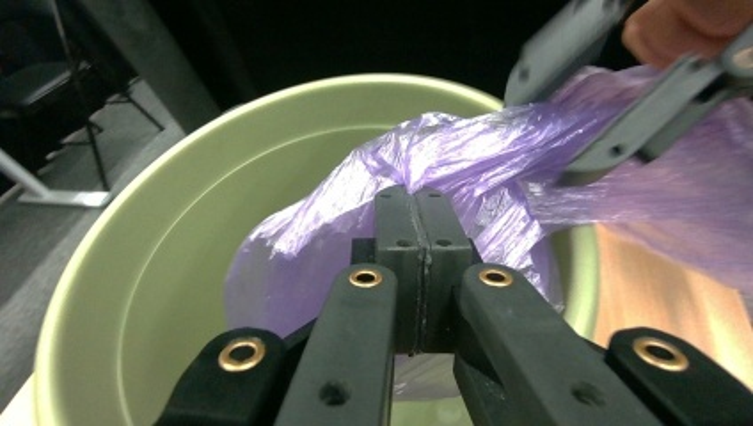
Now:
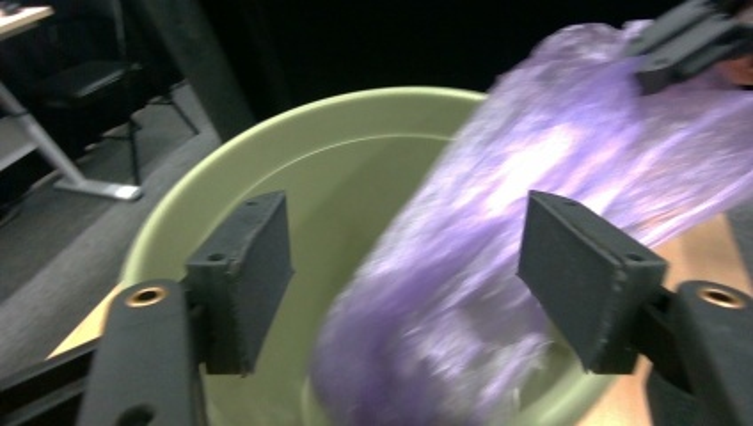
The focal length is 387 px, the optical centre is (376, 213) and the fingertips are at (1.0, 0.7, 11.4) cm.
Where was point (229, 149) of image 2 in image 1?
[162, 166]
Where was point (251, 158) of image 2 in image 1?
[189, 172]
